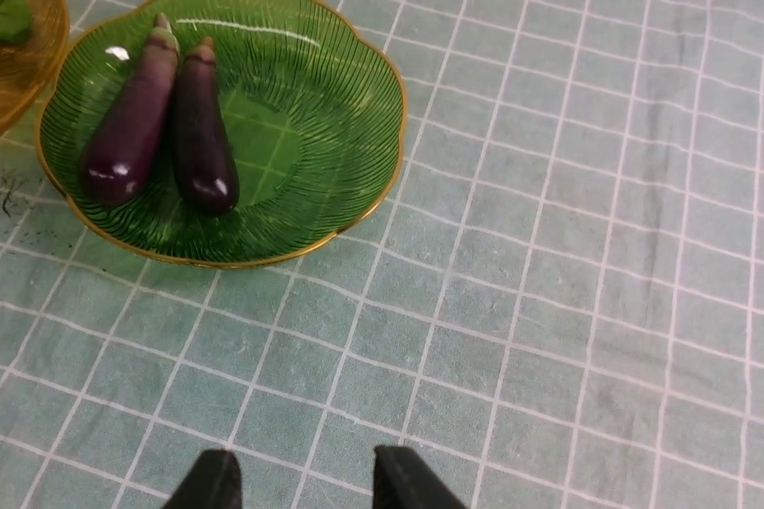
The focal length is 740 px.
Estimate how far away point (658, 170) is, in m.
0.538
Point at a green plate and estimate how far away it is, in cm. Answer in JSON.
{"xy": [312, 95], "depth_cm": 56.2}
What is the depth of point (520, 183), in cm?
53.0
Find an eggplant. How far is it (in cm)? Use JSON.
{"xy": [119, 153], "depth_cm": 48.2}
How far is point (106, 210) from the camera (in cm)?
49.6
